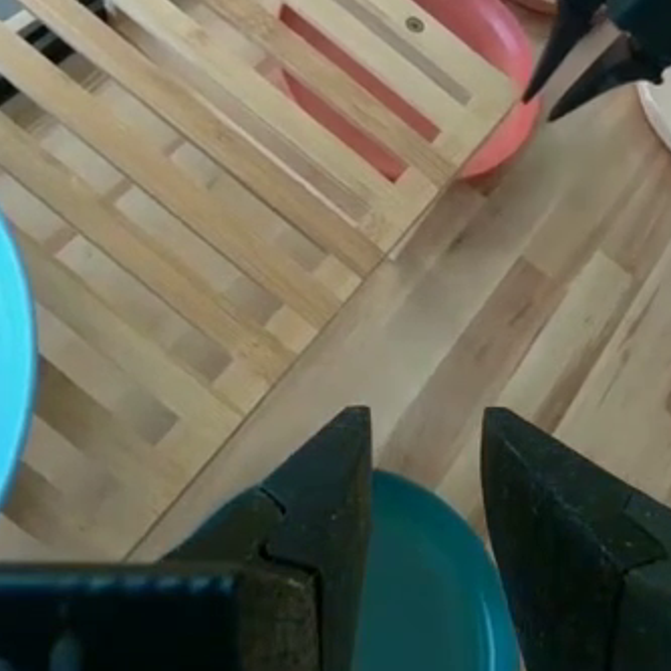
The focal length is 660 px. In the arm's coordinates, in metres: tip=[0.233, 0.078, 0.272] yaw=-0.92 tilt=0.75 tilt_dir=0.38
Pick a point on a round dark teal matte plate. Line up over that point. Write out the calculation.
Round dark teal matte plate: at (436, 629)
Where the gripper would land: (274, 537)
Gap right in the image ≈ 0.092 m
Gap up in the image ≈ -0.049 m
Image right, in the arm's axes = (cos(yaw), sin(yaw)) = (cos(-0.92), sin(-0.92)) = (0.606, -0.796)
Image up, in the arm's axes = (-sin(yaw), cos(yaw)) = (0.796, 0.606)
Move = gap right × image right + gap up × image up = 0.092 × (0.606, -0.796) + (-0.049) × (0.796, 0.606) = (0.017, -0.103) m
New position = tip + move = (0.233, 0.078) + (0.017, -0.103) = (0.250, -0.025) m
Distance to move = √(0.017² + (-0.103)²) = 0.104 m
Lined up to begin with (within 0.02 m)? 0.104 ≥ 0.02, so no
